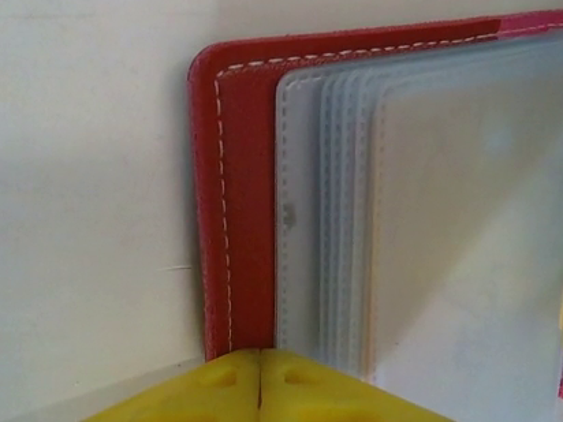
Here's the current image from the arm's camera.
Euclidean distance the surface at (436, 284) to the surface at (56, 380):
6.7 centimeters.
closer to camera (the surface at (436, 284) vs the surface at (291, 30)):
The surface at (291, 30).
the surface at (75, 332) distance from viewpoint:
7.7 centimeters.
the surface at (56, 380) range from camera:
7.8 centimeters.
